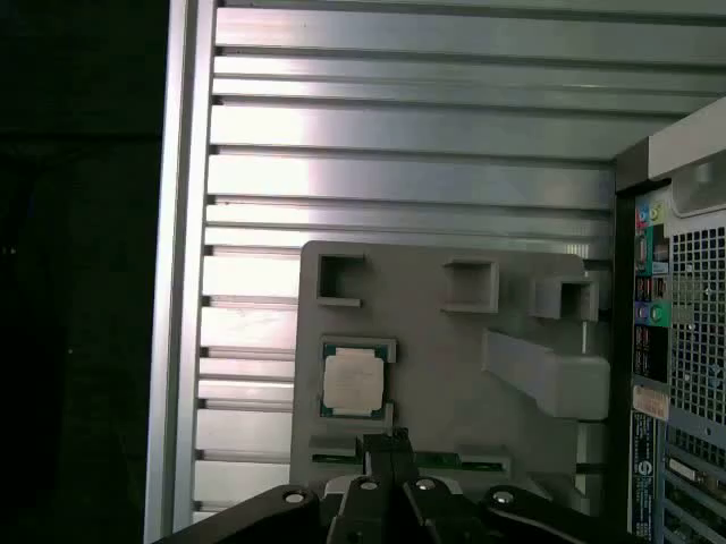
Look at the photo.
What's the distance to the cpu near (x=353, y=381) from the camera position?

It's roughly 32.7 centimetres from the lens.

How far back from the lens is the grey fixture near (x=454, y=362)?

The camera is 34.2 centimetres from the grey fixture near (x=454, y=362).

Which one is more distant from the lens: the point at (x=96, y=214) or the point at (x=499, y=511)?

The point at (x=96, y=214), it's more distant.

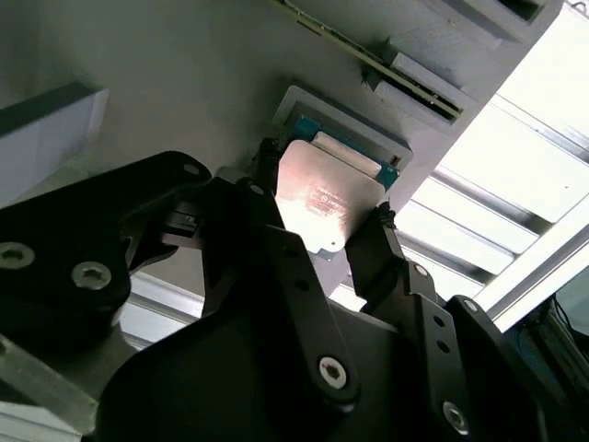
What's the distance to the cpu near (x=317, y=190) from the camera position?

It's roughly 14.2 centimetres from the lens.

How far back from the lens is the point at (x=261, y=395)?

The camera is 6.2 centimetres from the point at (x=261, y=395).

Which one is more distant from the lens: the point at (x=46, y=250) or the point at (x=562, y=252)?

The point at (x=562, y=252), it's more distant.

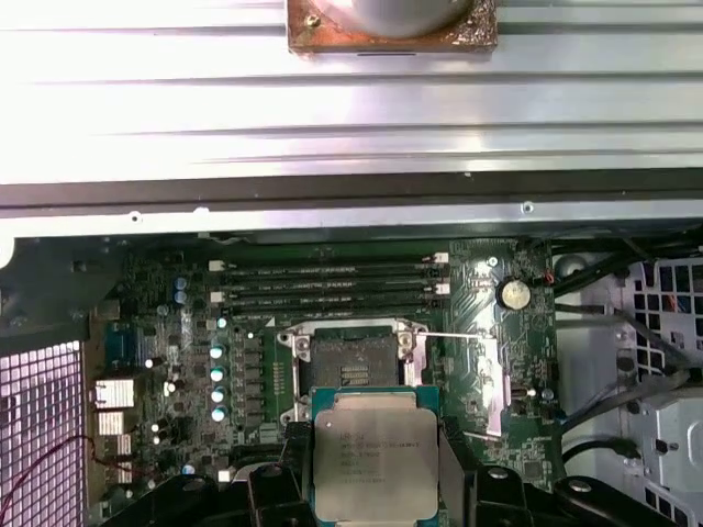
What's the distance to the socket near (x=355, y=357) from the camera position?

It's roughly 29.7 centimetres from the lens.

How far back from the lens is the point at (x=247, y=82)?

The camera is 32.5 centimetres from the point at (x=247, y=82).

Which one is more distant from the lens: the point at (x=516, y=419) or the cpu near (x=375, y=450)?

The point at (x=516, y=419), it's more distant.

